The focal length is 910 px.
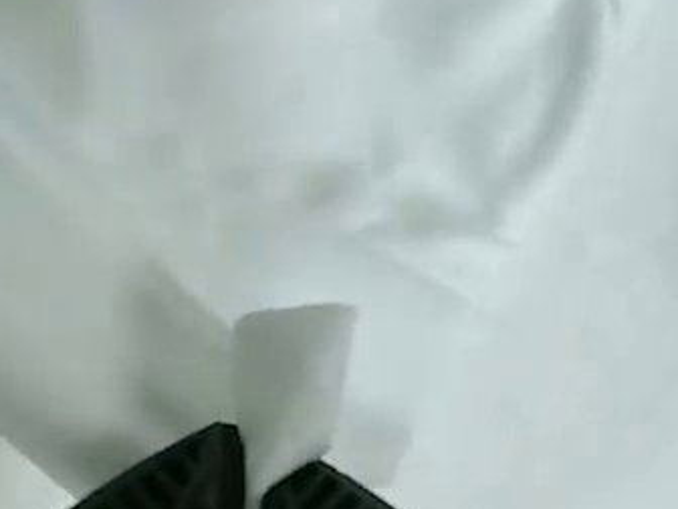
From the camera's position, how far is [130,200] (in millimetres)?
166

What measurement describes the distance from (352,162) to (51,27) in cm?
5.8

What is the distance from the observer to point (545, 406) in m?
0.19

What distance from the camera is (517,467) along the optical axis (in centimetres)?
18.9

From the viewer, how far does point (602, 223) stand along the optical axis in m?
0.18

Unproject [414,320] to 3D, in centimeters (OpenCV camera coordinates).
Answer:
(1.5, 1.3, 17.9)

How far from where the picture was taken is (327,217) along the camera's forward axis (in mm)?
172

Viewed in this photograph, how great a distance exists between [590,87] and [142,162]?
0.08 metres

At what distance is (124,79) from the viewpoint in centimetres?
16.2

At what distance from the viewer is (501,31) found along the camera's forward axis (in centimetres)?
16.9

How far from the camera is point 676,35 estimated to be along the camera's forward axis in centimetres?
17.3

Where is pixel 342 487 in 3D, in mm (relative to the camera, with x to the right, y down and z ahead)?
(0, 30, 117)

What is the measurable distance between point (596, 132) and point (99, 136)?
92 millimetres

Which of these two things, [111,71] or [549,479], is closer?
[111,71]

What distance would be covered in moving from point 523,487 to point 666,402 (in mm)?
34

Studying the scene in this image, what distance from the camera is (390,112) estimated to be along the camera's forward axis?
0.556 ft

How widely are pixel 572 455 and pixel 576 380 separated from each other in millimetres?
17

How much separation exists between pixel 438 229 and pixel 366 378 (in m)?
0.03

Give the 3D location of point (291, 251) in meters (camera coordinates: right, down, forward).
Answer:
(-0.009, -0.001, 0.173)
